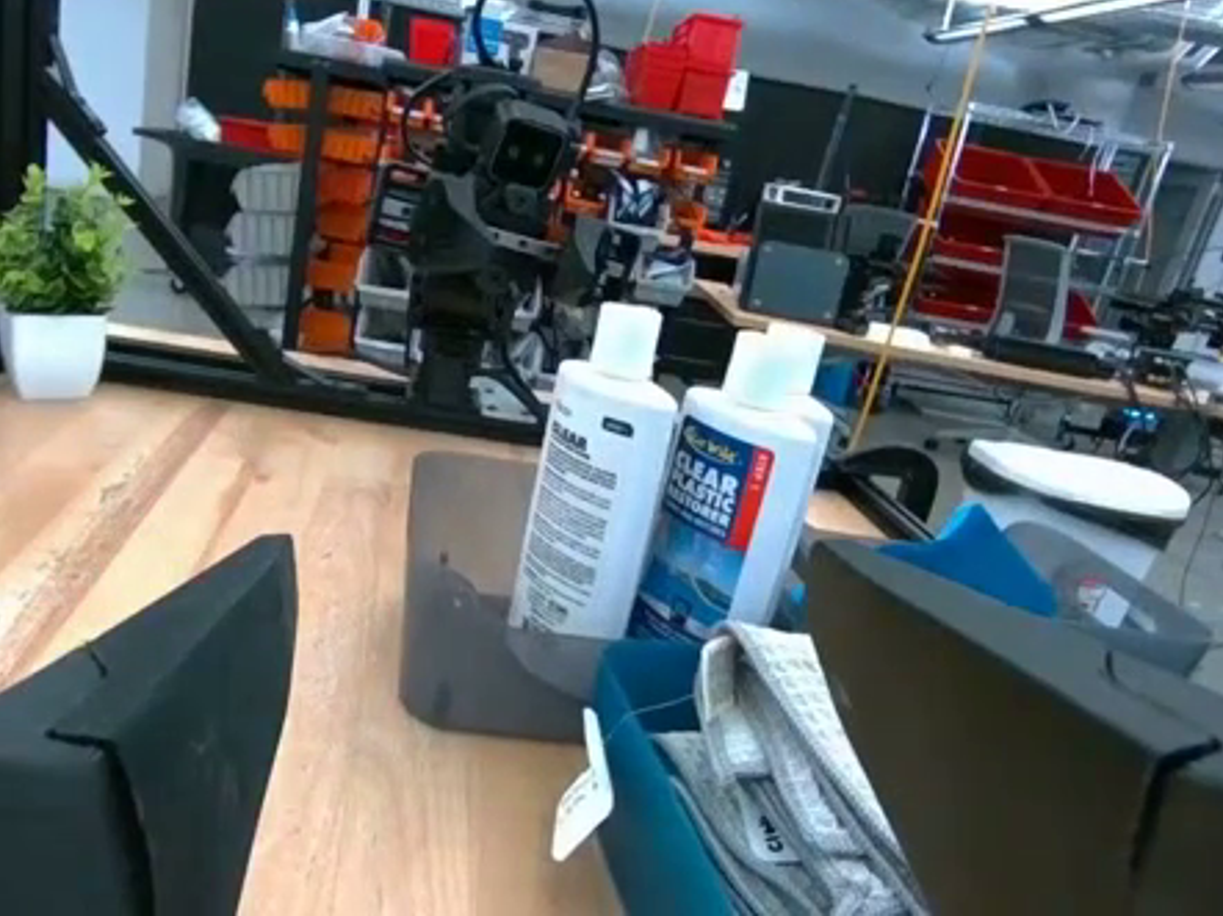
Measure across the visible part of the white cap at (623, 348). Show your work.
Actual span ≈ 3.1 cm
Edges: (618, 378), (631, 304)
Span in pixels = √((631 − 618)² + (378 − 304)²) = 75 px
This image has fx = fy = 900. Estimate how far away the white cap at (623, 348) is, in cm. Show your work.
Depth = focal length × actual span / span in pixels = 900 × 3.1 / 75 = 37.2 cm
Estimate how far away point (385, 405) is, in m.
0.76
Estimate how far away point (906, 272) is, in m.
2.50
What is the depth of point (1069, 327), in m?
4.05
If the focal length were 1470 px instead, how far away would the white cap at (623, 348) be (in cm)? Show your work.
Depth = focal length × actual span / span in pixels = 1470 × 3.1 / 75 = 60.8 cm
